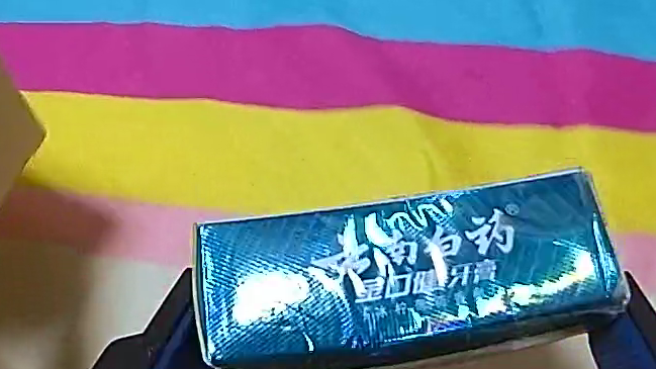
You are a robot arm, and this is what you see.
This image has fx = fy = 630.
Operator: Tell me how wide the shiny teal toothpaste box is. Measure in millimetres.
Robot: Best guess: 25 mm.
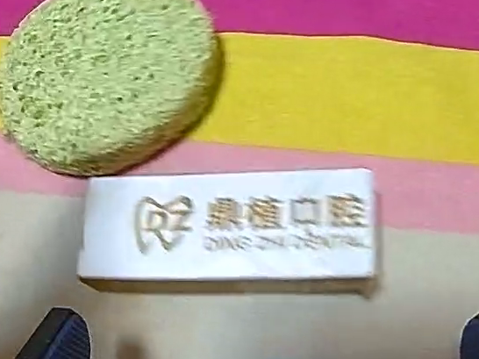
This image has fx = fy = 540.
Operator: Tell me how wide the flat white dental box is. Measure in millimetres.
Robot: Best guess: 31 mm.
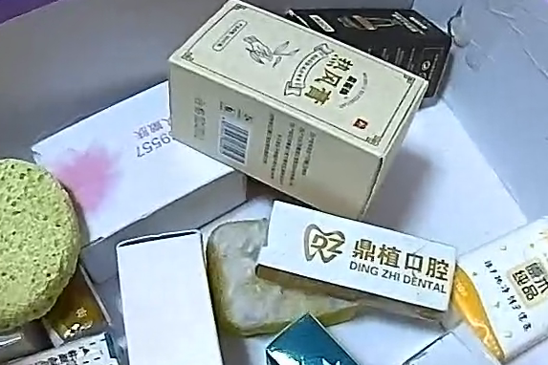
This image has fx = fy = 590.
Operator: Tell me how wide the cream carton is. Measure in millimetres.
Robot: Best guess: 68 mm.
